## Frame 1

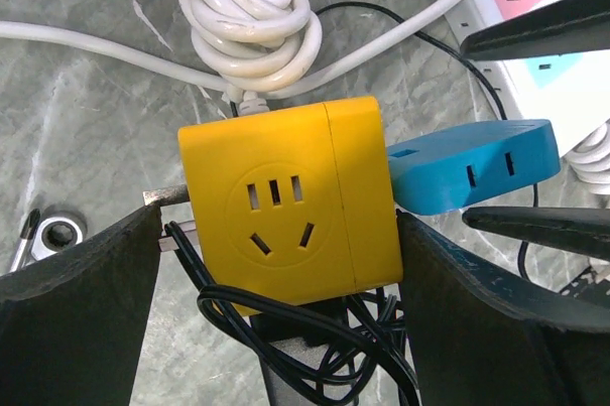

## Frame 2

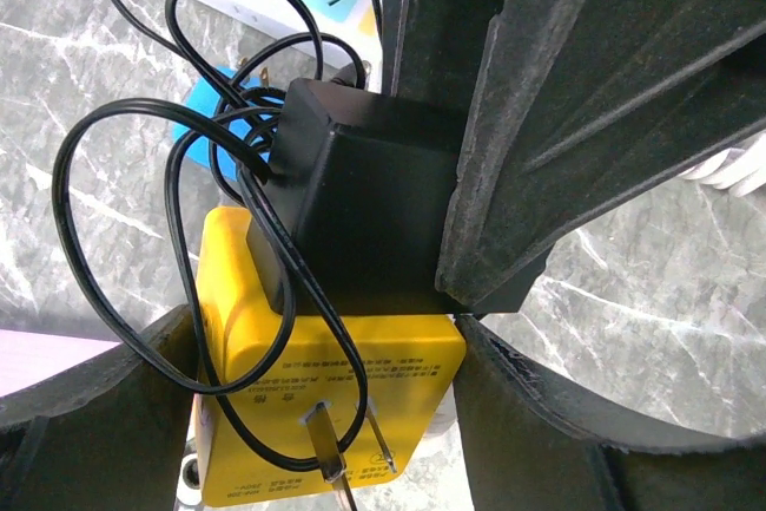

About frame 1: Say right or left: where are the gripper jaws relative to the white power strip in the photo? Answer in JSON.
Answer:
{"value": "left"}
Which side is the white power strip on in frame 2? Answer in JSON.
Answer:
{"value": "left"}
